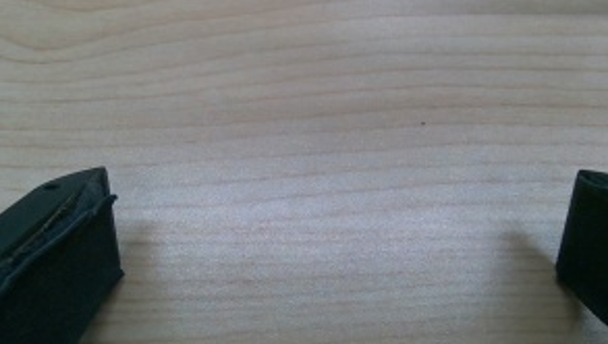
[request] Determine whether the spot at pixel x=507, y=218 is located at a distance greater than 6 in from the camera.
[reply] no
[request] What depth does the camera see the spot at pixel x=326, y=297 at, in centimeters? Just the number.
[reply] 9.3
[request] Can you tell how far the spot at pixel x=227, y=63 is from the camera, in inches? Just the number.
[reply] 4.6
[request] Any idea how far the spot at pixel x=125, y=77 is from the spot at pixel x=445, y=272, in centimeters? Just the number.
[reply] 9.1
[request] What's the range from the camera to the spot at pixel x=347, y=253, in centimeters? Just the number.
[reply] 9.7
